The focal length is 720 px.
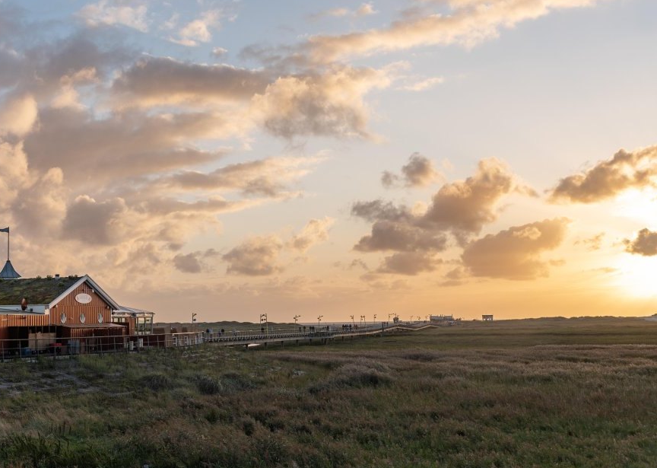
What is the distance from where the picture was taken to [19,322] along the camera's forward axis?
48.5 meters

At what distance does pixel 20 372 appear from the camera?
3680 cm

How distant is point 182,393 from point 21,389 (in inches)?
309

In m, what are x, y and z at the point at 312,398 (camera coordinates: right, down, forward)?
(-0.73, 7.48, 33.21)

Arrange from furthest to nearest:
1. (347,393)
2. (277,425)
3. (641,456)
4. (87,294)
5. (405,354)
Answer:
(405,354), (87,294), (347,393), (277,425), (641,456)

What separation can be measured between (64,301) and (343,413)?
100ft

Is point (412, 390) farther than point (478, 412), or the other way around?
point (412, 390)

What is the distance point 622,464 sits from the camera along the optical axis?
21.1 metres

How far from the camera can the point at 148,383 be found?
39.8 m

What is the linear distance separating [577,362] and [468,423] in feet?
107

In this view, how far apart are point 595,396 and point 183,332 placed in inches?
1578

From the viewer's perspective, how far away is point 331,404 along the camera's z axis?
3158 cm

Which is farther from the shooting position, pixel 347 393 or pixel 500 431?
pixel 347 393

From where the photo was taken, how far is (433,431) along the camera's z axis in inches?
1025

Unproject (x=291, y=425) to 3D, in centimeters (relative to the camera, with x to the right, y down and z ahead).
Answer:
(-137, 703, 2685)

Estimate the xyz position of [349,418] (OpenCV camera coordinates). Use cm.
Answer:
(79, 712, 2822)

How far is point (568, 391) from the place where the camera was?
3513cm

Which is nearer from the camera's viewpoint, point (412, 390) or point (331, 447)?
point (331, 447)

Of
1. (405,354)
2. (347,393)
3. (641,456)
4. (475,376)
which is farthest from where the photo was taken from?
(405,354)

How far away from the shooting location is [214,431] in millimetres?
25364

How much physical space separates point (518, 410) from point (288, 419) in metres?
9.39

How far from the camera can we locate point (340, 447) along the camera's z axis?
23.1 meters

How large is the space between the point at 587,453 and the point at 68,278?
42.2 m
